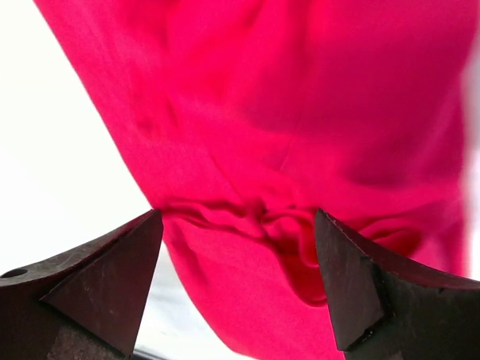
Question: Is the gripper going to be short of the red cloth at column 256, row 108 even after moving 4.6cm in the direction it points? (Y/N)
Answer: Y

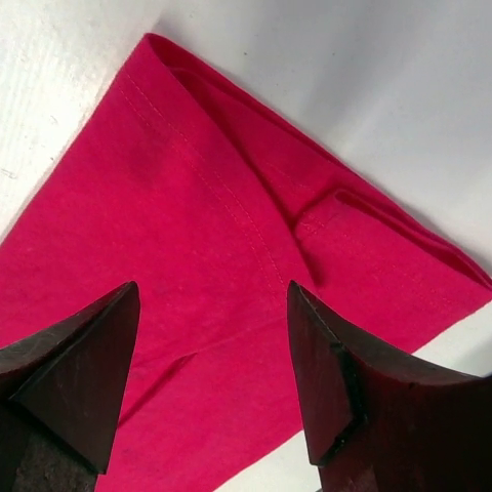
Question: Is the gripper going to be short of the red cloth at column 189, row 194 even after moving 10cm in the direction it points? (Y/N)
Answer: N

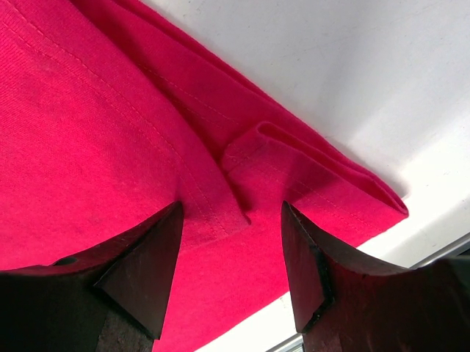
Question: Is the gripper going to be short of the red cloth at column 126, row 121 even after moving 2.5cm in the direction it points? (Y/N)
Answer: N

